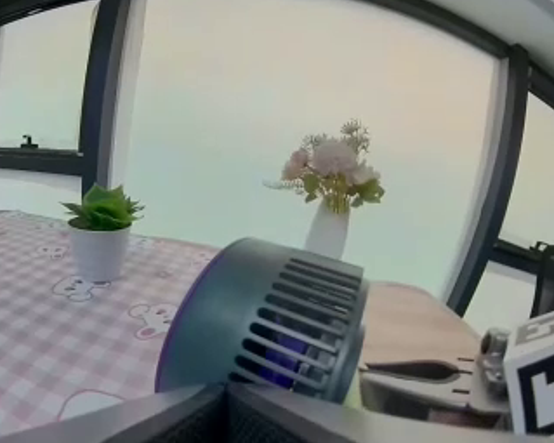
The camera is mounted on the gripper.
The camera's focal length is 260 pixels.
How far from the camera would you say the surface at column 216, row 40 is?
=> 93.0 cm or so.
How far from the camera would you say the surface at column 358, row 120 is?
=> 101.6 cm or so.
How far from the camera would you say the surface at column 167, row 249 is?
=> 59.3 cm or so.
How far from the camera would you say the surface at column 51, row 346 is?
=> 21.0 cm or so.
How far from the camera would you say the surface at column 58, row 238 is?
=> 49.2 cm or so.
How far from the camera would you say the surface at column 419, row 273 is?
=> 115.5 cm or so.
